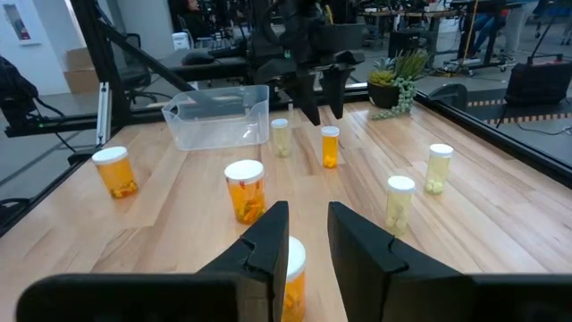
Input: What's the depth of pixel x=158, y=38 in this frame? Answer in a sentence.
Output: The estimated depth of pixel x=158, y=38 from the camera is 471.2 centimetres.
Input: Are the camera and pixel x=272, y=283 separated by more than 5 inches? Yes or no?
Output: No.
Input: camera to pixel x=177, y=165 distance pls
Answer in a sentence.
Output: The camera is separated from pixel x=177, y=165 by 50.1 centimetres.
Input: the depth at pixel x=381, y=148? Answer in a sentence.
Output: The depth of pixel x=381, y=148 is 50.3 centimetres.
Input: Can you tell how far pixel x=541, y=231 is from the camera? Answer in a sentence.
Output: The depth of pixel x=541, y=231 is 30.7 centimetres.
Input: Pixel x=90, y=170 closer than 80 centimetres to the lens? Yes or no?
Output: Yes.
